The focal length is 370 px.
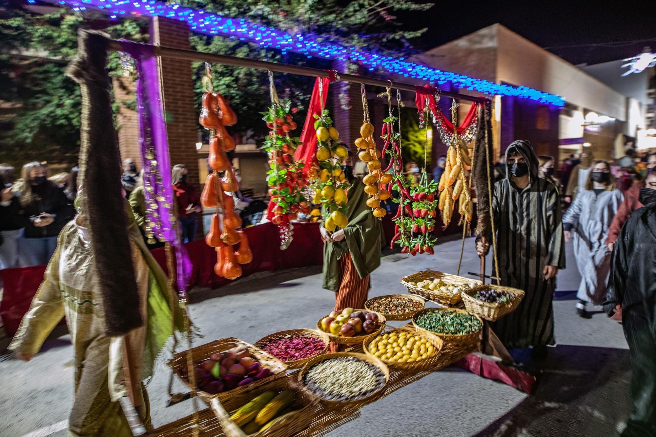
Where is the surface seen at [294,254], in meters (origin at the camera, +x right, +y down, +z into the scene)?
(-0.65, 0.71, 7.34)

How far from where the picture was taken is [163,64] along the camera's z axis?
7.95m

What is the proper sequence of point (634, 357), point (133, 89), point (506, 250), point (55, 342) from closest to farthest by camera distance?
1. point (634, 357)
2. point (506, 250)
3. point (55, 342)
4. point (133, 89)

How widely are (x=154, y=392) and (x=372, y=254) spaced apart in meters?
2.34

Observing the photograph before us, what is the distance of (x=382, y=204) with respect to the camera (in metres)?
8.18

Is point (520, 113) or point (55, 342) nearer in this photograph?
point (55, 342)

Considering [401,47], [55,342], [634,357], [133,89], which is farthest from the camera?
[401,47]

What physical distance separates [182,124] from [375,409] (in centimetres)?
716

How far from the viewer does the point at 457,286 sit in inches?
140

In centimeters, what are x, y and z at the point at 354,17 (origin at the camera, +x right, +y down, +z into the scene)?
(72, -548, 1015)

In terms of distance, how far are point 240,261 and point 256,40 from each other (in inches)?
352

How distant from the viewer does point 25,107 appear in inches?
336

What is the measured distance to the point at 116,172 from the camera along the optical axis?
1.68 m

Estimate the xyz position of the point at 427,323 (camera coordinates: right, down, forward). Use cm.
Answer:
(82, 87, 308)

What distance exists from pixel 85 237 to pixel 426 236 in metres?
2.52

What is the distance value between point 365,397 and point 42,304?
2.00m

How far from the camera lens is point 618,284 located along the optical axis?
8.58 ft

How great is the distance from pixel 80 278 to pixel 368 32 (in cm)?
1071

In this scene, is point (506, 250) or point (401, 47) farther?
point (401, 47)

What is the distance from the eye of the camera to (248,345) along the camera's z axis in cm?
261

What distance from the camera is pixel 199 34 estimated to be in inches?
374

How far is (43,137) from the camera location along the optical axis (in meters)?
8.77
